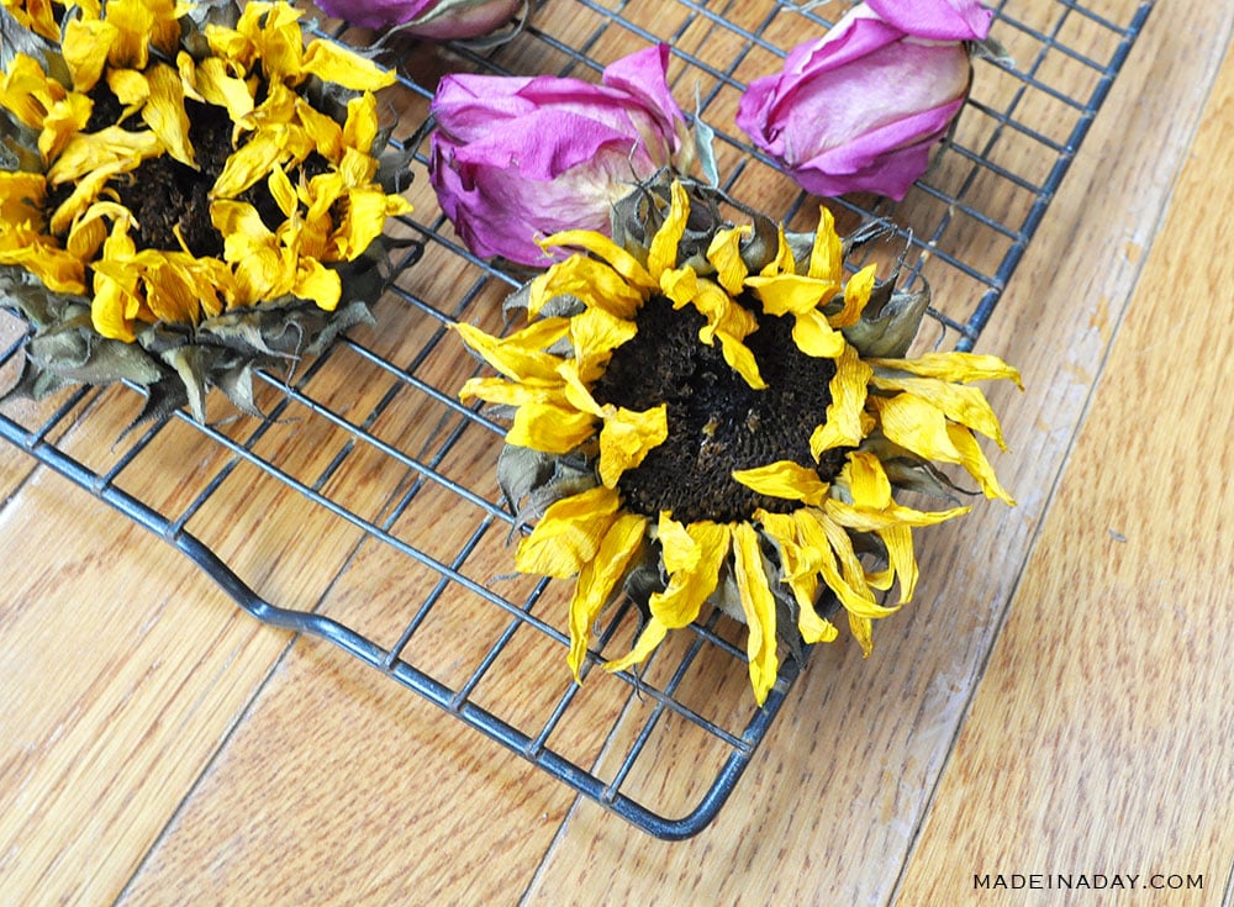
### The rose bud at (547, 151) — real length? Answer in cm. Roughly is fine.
Approximately 5 cm.

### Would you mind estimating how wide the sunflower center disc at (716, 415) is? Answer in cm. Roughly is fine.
Approximately 4 cm.

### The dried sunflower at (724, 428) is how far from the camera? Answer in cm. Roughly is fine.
Approximately 32 cm.

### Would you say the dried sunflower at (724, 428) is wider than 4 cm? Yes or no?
Yes.

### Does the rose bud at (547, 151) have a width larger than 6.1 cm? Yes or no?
No.

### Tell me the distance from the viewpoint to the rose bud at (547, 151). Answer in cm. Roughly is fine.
Approximately 34 cm.

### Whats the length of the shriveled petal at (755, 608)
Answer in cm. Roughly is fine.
Approximately 3 cm.

